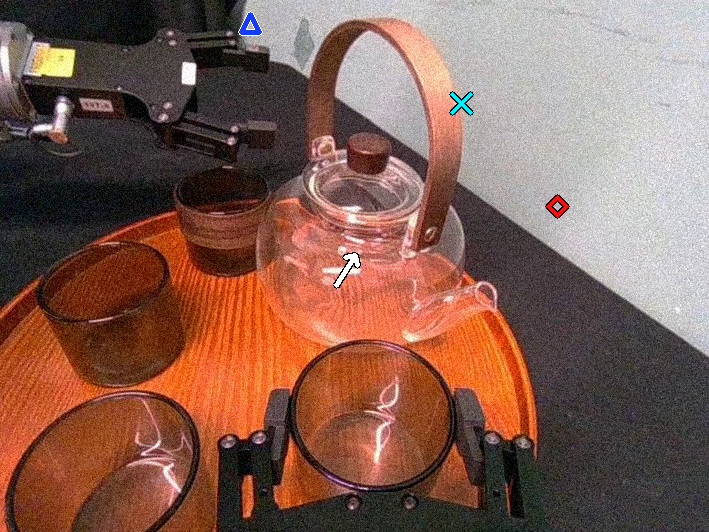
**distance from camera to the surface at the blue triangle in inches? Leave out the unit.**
34.1

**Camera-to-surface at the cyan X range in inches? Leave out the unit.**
18.1

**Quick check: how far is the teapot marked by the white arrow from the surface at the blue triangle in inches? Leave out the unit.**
32.0

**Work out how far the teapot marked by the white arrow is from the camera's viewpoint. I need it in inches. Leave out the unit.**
9.9

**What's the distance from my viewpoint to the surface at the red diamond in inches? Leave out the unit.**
15.5

